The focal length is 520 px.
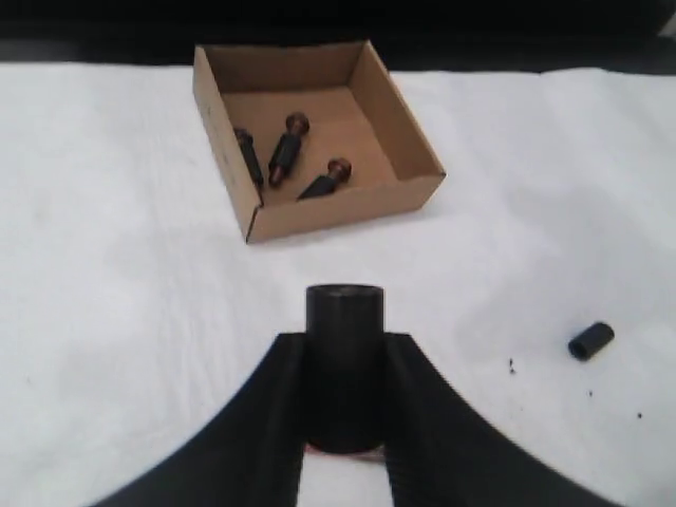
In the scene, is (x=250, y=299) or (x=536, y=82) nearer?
(x=250, y=299)

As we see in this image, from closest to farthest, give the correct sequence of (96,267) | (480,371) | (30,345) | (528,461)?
1. (528,461)
2. (30,345)
3. (96,267)
4. (480,371)

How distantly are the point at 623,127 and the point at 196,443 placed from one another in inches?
23.67

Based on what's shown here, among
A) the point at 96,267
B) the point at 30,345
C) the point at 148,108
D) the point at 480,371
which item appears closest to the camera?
the point at 30,345

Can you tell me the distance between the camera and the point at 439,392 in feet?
0.292

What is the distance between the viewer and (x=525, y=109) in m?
0.531

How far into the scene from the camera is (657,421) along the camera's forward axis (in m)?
0.379

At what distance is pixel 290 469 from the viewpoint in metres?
0.094

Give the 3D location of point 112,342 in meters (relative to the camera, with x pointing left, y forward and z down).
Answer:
(0.130, 0.302, 0.064)

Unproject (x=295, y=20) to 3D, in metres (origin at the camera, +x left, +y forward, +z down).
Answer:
(0.044, 0.528, -0.212)

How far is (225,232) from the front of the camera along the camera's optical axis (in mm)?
361

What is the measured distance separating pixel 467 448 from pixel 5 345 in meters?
0.294

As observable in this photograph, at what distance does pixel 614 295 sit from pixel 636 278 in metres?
0.035

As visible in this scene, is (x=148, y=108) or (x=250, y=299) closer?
(x=250, y=299)

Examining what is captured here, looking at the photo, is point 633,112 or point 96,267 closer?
point 96,267

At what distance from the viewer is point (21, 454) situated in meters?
0.262

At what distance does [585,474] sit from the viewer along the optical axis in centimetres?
34.2

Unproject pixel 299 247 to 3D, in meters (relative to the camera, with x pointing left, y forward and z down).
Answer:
(0.028, 0.370, 0.012)

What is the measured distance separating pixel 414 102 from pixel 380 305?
1.327 feet

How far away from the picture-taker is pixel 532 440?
1.127ft

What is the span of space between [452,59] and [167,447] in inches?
18.22

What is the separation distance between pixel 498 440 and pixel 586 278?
402 millimetres

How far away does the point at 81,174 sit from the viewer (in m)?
0.354
